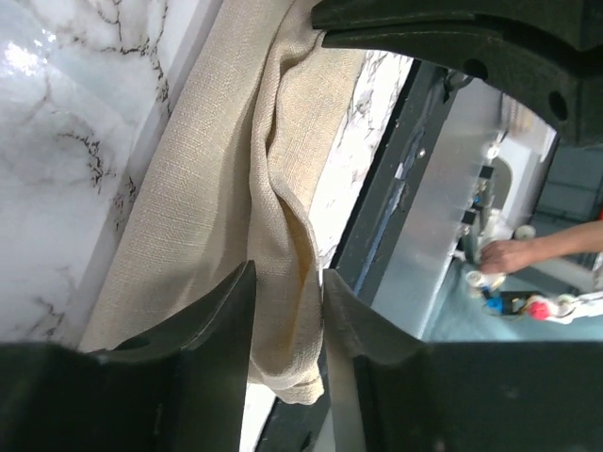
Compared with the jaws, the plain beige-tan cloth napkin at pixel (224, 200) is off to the left.
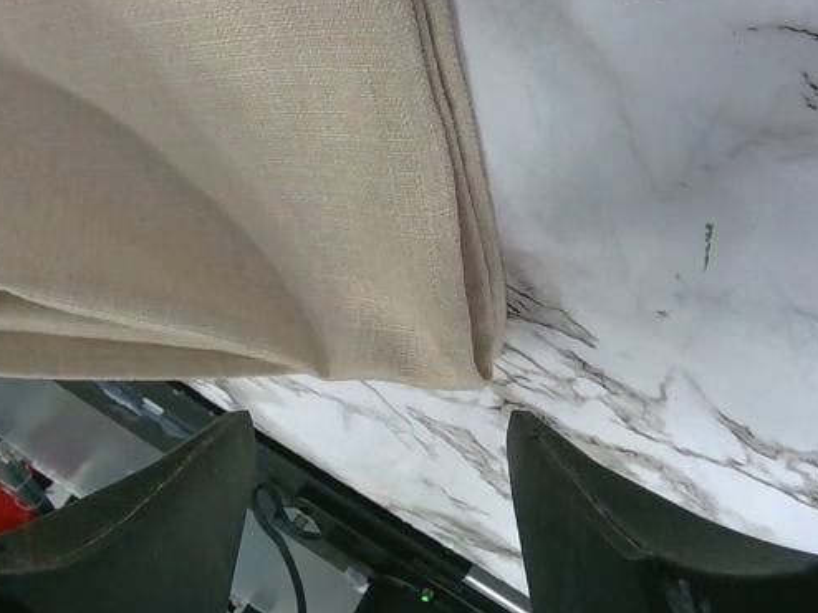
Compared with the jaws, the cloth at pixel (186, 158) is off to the left.
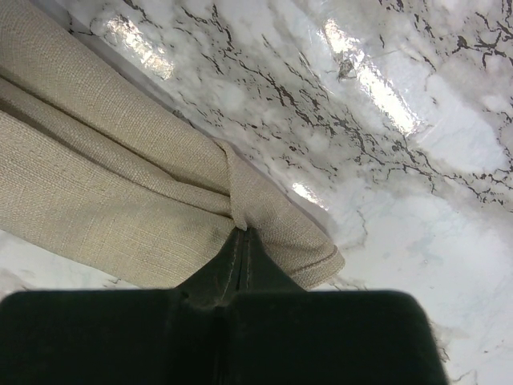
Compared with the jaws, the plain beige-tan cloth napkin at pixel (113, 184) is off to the left.
